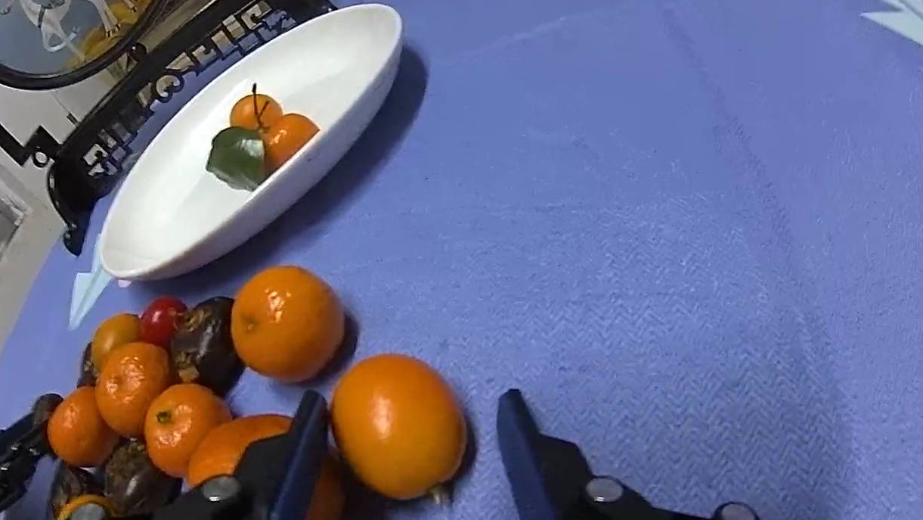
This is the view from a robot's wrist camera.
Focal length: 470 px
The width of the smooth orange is 34 millimetres.
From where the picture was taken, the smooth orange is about 108 millimetres away.
